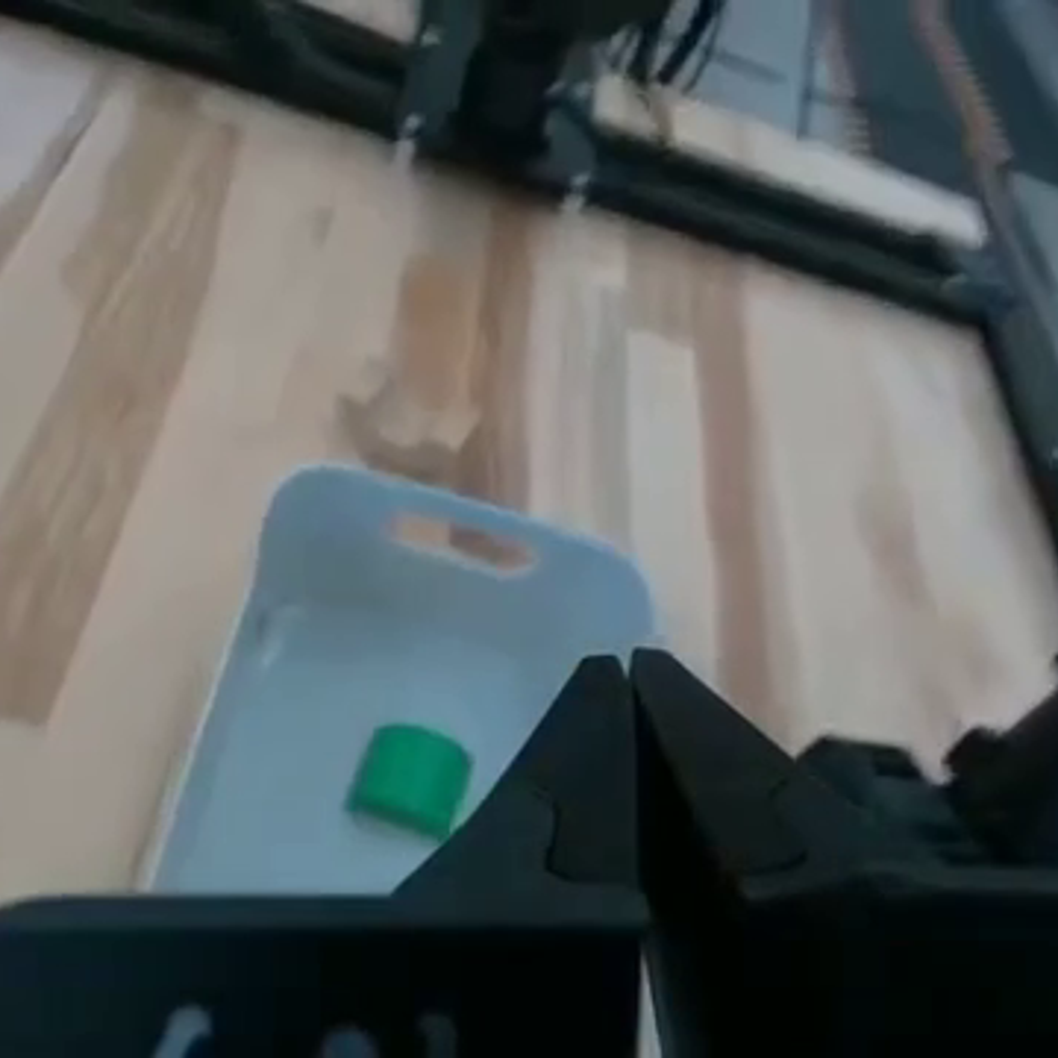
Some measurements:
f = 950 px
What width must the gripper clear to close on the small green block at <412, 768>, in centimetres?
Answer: 4 centimetres.
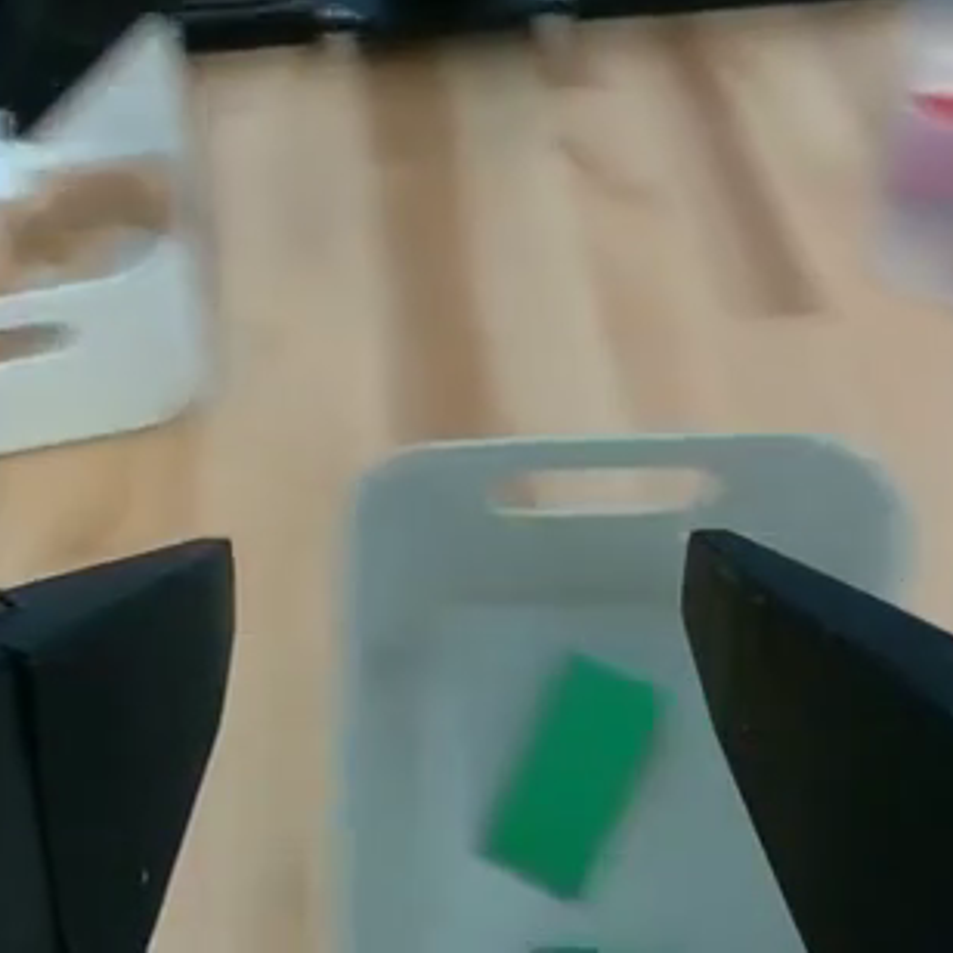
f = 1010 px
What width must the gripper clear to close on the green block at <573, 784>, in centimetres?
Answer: 3 centimetres.
